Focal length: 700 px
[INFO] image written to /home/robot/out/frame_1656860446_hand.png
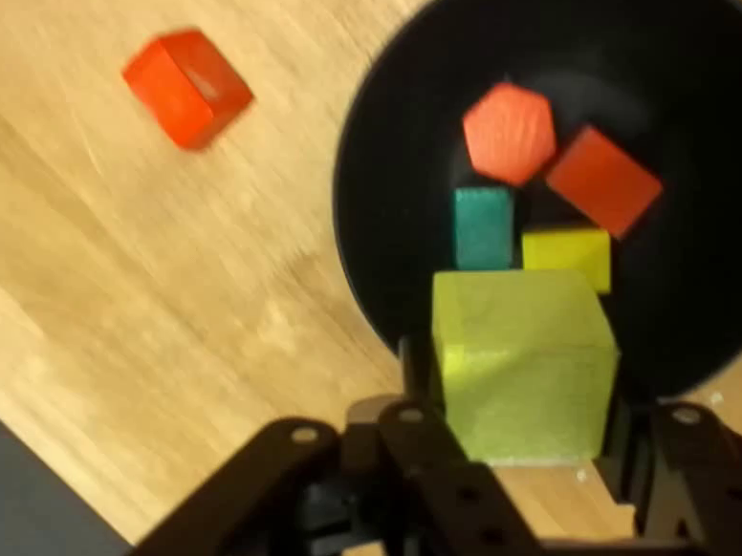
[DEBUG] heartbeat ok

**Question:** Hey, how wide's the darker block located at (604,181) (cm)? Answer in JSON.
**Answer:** {"estimate_cm": 2.7}

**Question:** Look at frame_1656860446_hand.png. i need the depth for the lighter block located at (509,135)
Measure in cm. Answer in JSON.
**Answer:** {"estimate_cm": 28.2}

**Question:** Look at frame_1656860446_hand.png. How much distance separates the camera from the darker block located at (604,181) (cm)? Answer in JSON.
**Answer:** {"estimate_cm": 27.2}

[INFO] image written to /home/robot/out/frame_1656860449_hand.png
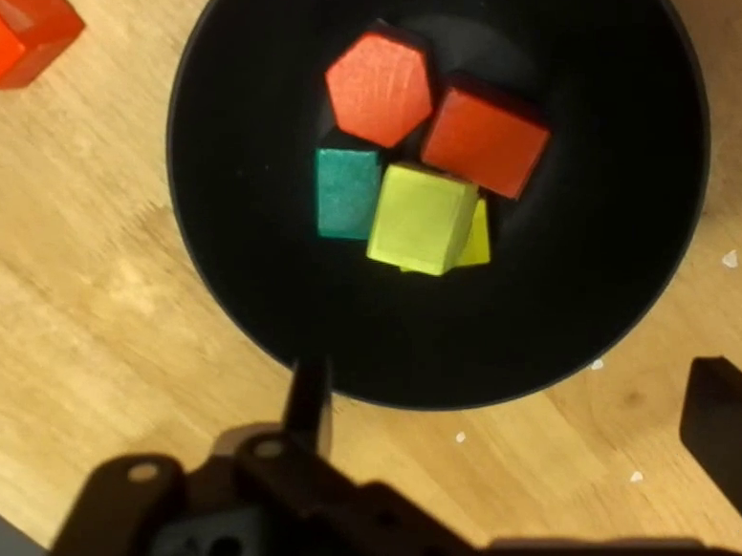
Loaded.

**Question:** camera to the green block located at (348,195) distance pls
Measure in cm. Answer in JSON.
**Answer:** {"estimate_cm": 26.0}

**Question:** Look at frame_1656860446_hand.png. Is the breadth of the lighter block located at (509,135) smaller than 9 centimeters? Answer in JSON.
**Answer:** {"estimate": true}

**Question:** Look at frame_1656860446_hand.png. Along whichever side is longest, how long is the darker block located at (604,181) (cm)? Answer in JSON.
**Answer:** {"estimate_cm": 4.0}

